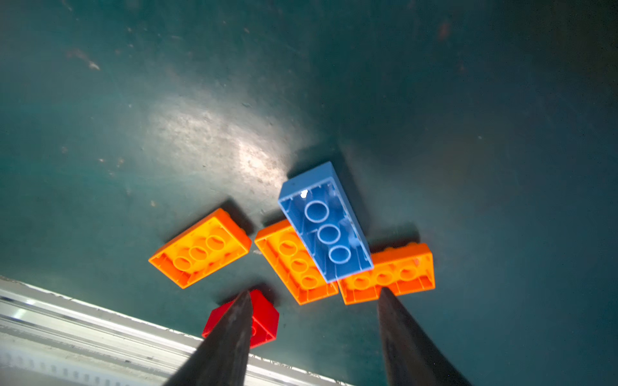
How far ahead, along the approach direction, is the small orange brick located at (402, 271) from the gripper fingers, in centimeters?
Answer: Around 5.2 centimeters to go.
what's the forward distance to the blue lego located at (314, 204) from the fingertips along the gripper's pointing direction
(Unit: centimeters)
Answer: 4.4 centimeters more.
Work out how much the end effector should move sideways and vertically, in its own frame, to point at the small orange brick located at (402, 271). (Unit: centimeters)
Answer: Go 6.7 centimeters right and 3.3 centimeters down.
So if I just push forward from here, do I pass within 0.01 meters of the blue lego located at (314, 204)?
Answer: no
